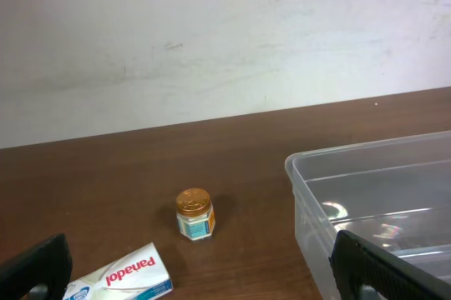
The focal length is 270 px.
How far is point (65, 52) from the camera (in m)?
0.564
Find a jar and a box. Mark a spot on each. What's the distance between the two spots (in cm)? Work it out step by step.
Jar: pixel (196, 221), depth ~ 30.7 cm
Box: pixel (383, 188), depth ~ 29.5 cm
Difference in the image plane ~ 20.9 cm
Depth difference = 30.7 - 29.5 = 1.2 cm
Straight-line distance = sqrt(difference in the image plane**2 + depth difference**2) = sqrt(20.9**2 + 1.2**2) = 20.9 cm
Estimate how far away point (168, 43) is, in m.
0.564
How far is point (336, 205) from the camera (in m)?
0.303
